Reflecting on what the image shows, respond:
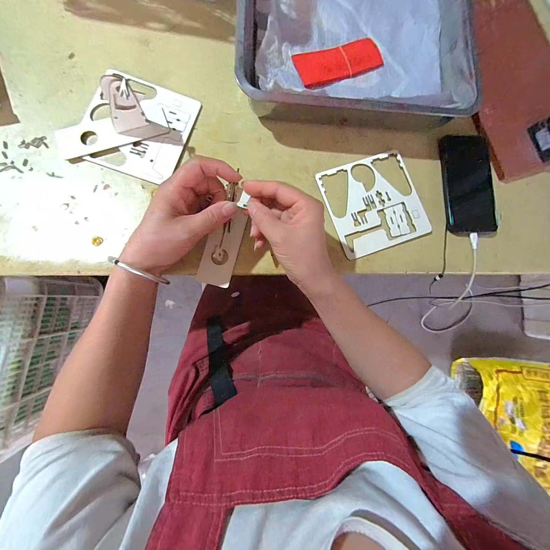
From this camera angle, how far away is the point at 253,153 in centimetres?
36.8

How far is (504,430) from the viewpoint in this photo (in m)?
1.05

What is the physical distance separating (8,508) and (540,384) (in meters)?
1.68

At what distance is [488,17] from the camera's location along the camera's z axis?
441 millimetres

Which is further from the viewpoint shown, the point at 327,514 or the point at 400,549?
the point at 327,514

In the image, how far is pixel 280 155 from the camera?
37.3cm

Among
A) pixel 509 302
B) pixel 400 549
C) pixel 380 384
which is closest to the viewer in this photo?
pixel 400 549

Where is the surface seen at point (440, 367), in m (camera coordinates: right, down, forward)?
(0.776, 0.433, 1.145)

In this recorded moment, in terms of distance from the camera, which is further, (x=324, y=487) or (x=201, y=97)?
(x=201, y=97)

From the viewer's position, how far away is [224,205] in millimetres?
280

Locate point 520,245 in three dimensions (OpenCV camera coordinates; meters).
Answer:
(0.406, -0.050, 0.404)

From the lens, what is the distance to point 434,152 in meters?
0.40

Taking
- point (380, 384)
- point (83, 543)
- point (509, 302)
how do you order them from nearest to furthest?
point (83, 543) < point (380, 384) < point (509, 302)

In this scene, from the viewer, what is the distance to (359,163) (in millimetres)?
383

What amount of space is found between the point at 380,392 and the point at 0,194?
569 millimetres

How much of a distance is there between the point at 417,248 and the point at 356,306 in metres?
0.17

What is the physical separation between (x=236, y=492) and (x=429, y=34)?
2.171 feet

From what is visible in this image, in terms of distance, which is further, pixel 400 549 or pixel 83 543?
pixel 83 543

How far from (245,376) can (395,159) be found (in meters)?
0.42

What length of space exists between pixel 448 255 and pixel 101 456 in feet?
1.65

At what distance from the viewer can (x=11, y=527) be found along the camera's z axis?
192mm

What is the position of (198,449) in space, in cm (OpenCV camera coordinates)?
(-7.1, 16.4, 22.9)

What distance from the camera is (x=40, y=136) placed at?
13.36 inches
